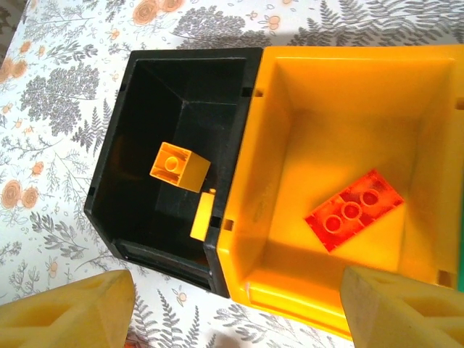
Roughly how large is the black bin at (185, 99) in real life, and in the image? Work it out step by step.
True size ~ 18.2 cm
Opposite edges: (153, 269), (184, 50)
Apparent size = sqrt((184 - 153)**2 + (269 - 50)**2) = 221 px
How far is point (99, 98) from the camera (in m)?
0.359
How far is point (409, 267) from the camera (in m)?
0.177
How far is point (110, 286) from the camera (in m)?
0.078
